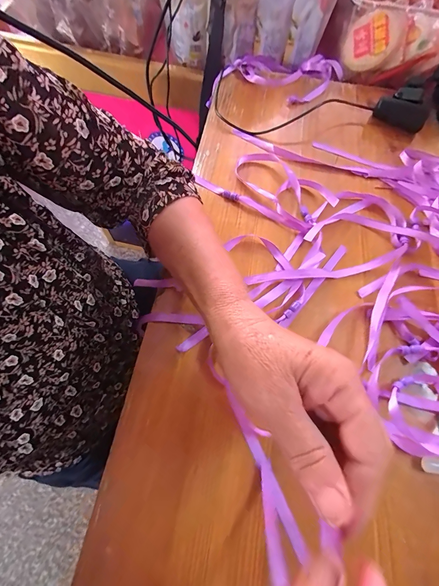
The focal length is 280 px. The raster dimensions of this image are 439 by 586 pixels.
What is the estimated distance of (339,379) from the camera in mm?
143

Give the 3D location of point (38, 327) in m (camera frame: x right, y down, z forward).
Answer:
(-0.166, 0.032, 0.255)

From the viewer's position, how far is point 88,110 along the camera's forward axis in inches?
8.81

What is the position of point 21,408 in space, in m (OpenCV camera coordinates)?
(-0.192, 0.112, 0.269)

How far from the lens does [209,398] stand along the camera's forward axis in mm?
260

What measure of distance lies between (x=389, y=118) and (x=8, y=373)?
1.901ft

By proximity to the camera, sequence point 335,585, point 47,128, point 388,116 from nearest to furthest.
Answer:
1. point 335,585
2. point 47,128
3. point 388,116

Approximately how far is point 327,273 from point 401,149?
26.0 centimetres

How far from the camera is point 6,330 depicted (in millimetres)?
227

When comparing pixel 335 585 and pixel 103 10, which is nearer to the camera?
pixel 335 585

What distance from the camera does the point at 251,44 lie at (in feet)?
1.594

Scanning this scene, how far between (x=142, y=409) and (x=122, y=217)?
18.8 centimetres

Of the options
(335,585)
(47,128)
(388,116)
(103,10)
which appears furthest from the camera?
(103,10)

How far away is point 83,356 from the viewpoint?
1.037 ft

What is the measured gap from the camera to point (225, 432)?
0.248 m

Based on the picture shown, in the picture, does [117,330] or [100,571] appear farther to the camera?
[117,330]

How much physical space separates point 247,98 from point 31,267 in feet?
1.333

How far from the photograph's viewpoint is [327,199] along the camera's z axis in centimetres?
34.7

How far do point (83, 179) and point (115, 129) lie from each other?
5.5cm

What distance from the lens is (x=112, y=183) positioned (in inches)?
9.99

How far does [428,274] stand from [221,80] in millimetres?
418

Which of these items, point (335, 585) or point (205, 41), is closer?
point (335, 585)

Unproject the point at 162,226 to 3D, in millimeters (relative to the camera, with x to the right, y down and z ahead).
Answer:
(-52, -60, 250)
